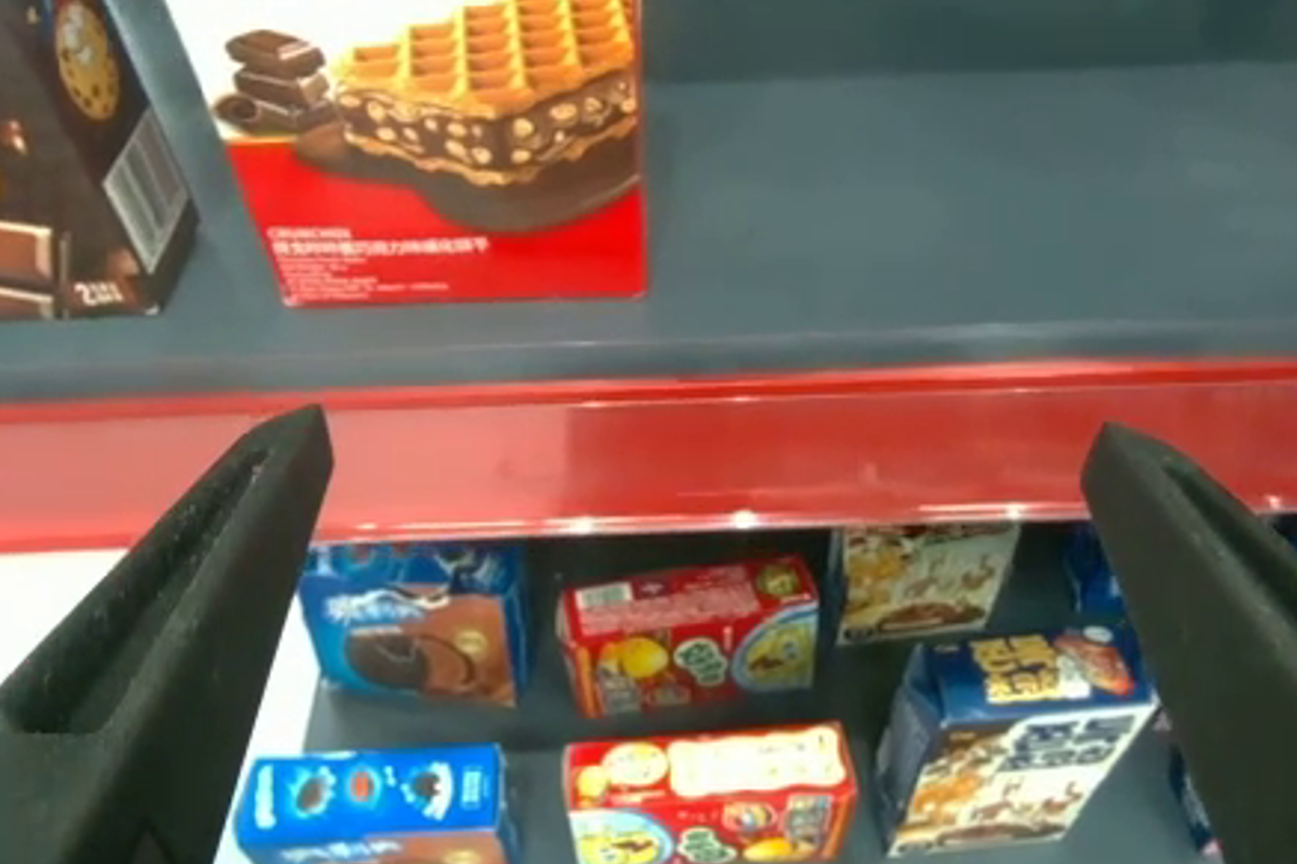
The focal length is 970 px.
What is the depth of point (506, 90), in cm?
20.2
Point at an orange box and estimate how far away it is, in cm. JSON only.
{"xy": [698, 803], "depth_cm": 48.9}
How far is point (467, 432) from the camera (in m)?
0.23
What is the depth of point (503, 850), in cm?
50.0
